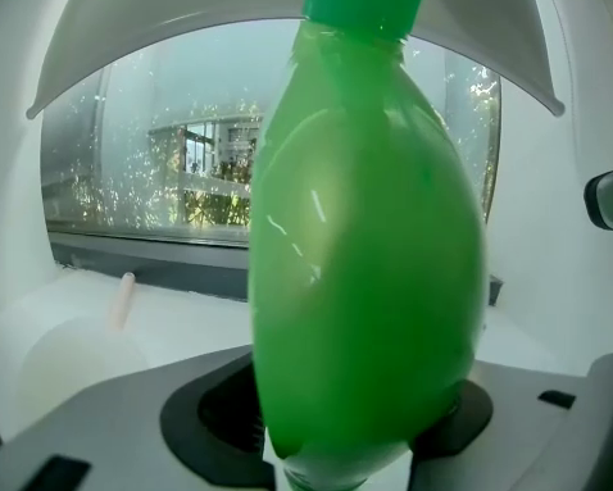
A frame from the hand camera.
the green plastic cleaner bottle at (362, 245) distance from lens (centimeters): 4.2
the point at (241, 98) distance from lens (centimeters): 37.2
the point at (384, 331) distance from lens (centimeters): 4.2
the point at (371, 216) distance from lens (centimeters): 4.2
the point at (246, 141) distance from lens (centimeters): 40.1
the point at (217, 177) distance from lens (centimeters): 43.0
